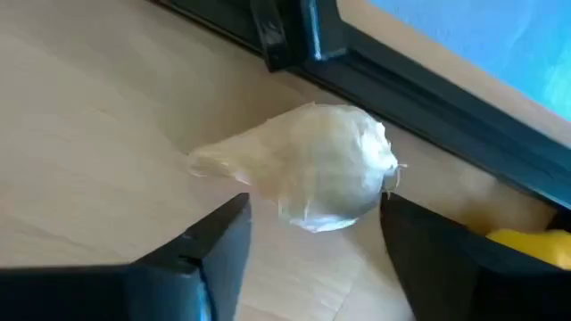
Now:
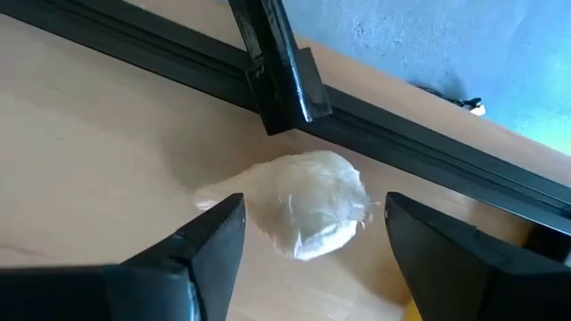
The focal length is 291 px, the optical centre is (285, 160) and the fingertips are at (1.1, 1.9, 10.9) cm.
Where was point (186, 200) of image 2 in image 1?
[181, 161]
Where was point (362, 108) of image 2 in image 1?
[383, 54]
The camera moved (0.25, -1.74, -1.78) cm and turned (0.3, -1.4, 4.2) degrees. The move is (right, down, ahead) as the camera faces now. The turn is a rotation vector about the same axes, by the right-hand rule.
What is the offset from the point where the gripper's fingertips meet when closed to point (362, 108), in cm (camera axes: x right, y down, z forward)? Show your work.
Same point in image 1: (383, 54)
Lens distortion: small
Without the rotation = (383, 54) rotated by (-0.3, 1.4, -4.2) degrees = (383, 48)
Parallax in y = 48 − 108 = -60 px
Pixels from centre = 48 − 160 = -112 px
Depth = (focal length × move down − pixels from centre × move ahead) ÷ parallax = (291 × (-1.74) − (-112) × (-1.78)) ÷ (-60) = (-506.34 − 199.36) ÷ (-60) = -705.7 ÷ (-60) = 11.8 cm
Right of the camera = (x − centre x) × depth ÷ focal length = (362 − 285) × 11.8 ÷ 291 = 3.1 cm
Down from the camera = (y − centre y) × depth ÷ focal length = (108 − 160) × 11.8 ÷ 291 = -2.1 cm
From the fingertips = (right, down, depth) − fingertips = (3.1, -2.1, 11.8) − (1.1, 1.9, 10.9) = (2.0, -4.0, 0.9) cm
Would closing now pinch that exact spot? no
